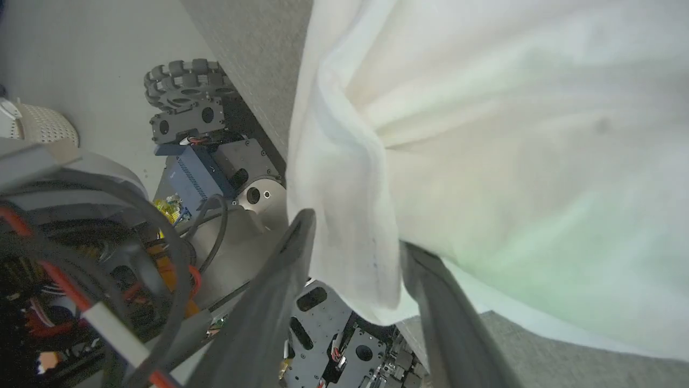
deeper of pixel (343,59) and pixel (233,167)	Pixel (233,167)
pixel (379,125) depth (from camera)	113 mm
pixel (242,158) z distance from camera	385 mm
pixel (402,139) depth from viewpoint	114 mm
